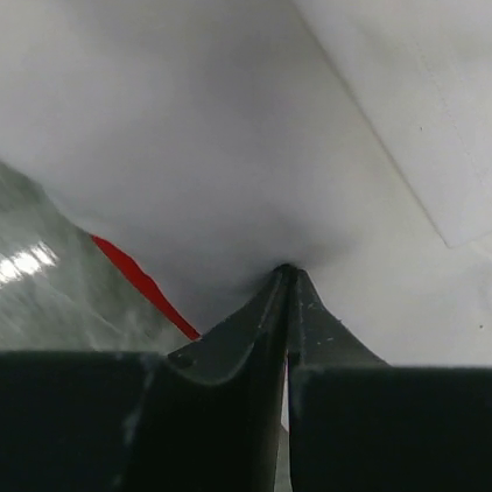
In comparison with the thin red strip @ (140, 285), is the white t-shirt @ (227, 116) positioned left or right in the photo? Return JSON.

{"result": "right"}

In the photo, compared with the thin red strip @ (140, 285), is the white t-shirt @ (227, 116) down or up? Return JSON.

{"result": "up"}

